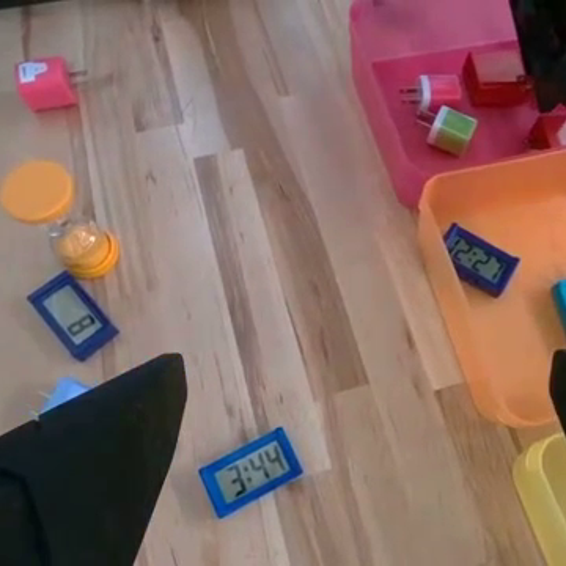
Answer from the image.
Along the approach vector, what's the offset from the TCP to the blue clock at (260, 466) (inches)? 7.2 inches
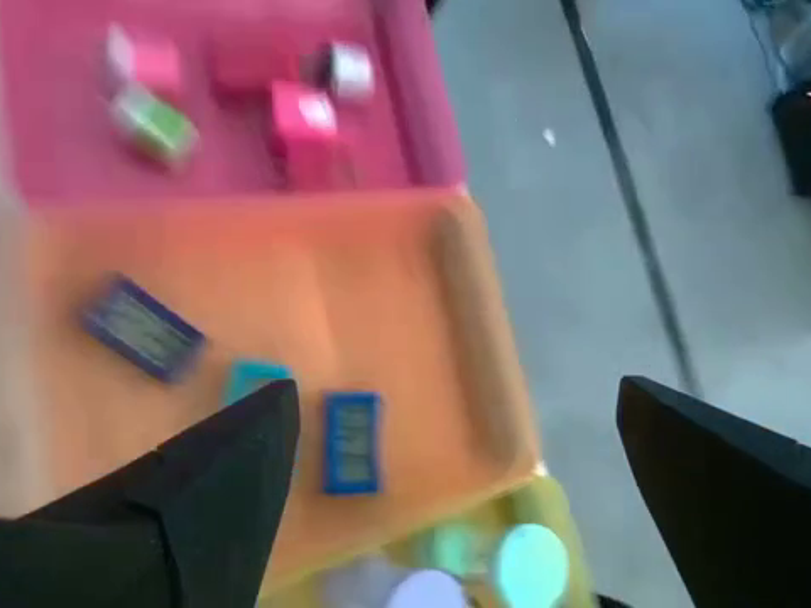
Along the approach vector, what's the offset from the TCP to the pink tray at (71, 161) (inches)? 9.2 inches
